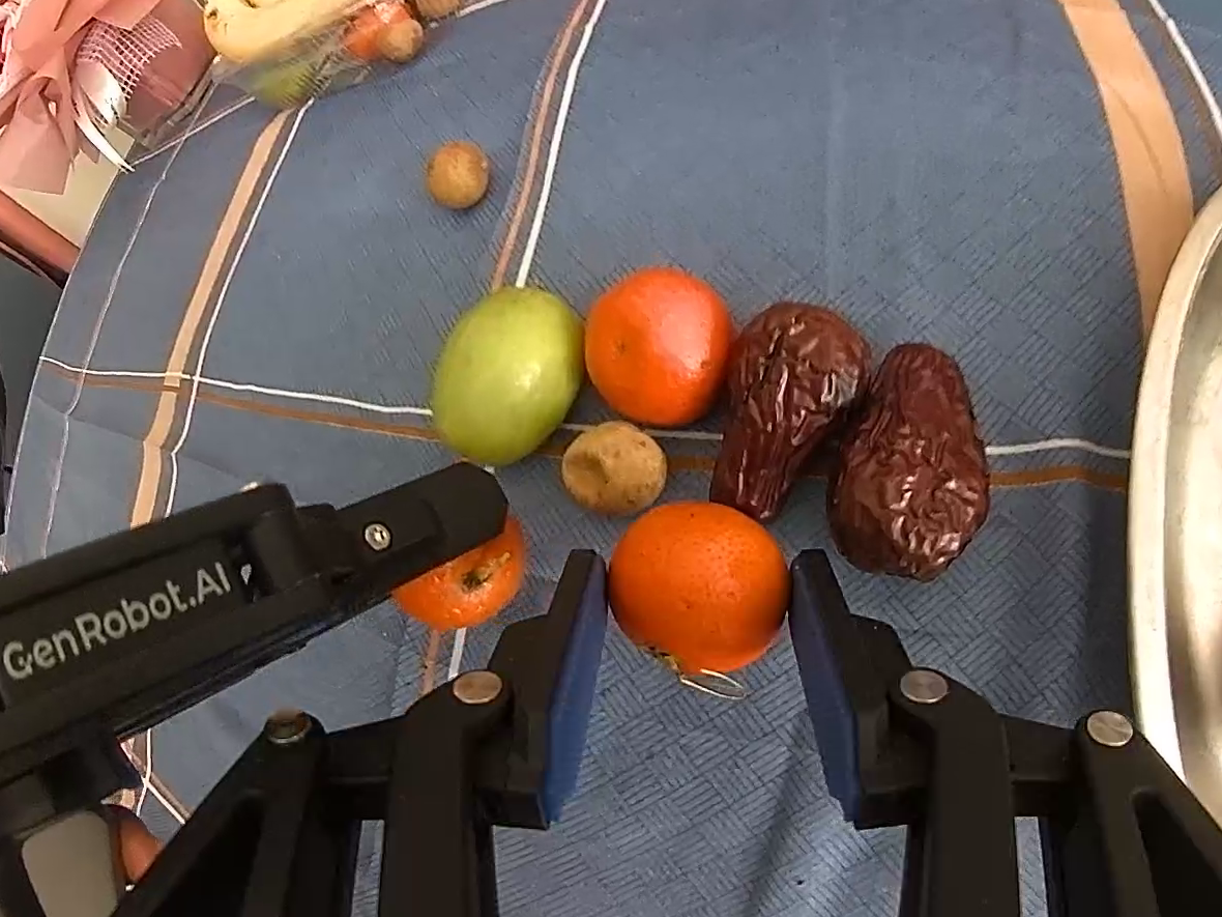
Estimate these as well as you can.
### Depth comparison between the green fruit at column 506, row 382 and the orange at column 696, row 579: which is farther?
green fruit

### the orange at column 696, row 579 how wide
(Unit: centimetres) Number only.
3.3

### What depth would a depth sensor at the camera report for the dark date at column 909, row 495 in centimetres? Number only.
12.0

